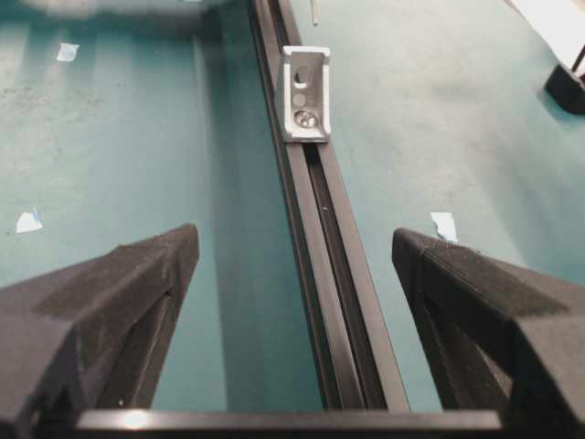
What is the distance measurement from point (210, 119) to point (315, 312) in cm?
14.1

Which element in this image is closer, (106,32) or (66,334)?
(66,334)

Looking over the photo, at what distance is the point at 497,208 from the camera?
281 mm

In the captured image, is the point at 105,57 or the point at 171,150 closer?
the point at 171,150

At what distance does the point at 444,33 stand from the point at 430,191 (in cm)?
16.8

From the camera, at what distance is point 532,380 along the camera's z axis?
94mm

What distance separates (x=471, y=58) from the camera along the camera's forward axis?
1.248 feet

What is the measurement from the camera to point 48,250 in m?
0.224

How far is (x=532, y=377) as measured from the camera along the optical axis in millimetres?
94

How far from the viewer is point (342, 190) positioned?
0.730 ft

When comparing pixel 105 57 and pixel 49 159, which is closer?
pixel 49 159

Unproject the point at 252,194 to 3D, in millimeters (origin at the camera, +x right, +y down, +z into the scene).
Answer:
(-13, -10, 262)

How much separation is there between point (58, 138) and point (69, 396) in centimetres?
20.4

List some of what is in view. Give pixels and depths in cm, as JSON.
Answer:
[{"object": "fitting", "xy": [304, 91], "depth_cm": 24.6}]

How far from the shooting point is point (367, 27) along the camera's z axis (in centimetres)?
38.8

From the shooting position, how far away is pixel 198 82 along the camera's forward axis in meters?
0.314

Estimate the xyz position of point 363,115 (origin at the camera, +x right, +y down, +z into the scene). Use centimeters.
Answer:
(4.4, -5.5, 31.8)

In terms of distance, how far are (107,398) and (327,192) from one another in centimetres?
12.4
